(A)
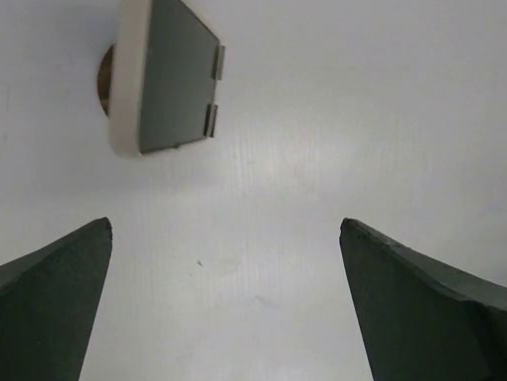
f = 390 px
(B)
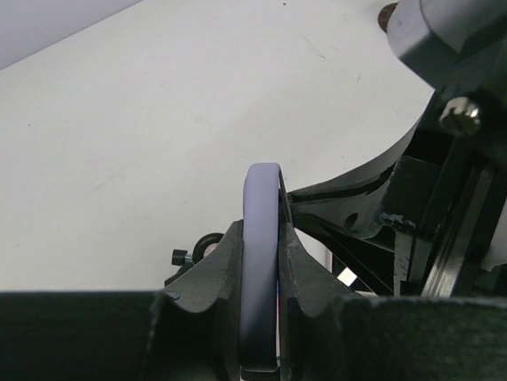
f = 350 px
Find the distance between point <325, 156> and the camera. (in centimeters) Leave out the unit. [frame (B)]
42.1
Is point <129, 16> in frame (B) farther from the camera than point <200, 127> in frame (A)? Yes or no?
yes
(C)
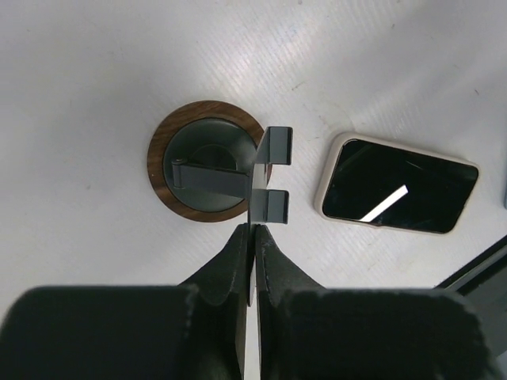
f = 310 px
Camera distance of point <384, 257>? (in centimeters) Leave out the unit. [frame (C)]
30.6
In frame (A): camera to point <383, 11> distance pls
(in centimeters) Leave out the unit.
35.3
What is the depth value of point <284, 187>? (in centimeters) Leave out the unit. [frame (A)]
36.5
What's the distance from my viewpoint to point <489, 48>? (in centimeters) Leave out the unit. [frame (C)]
25.0
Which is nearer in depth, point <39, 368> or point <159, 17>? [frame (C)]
point <39, 368>
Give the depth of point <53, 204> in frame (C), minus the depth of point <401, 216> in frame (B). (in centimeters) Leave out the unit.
12.5
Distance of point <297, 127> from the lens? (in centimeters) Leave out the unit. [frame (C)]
24.2
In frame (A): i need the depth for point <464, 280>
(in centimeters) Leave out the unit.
9.1
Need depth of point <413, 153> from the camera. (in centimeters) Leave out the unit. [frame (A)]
38.8
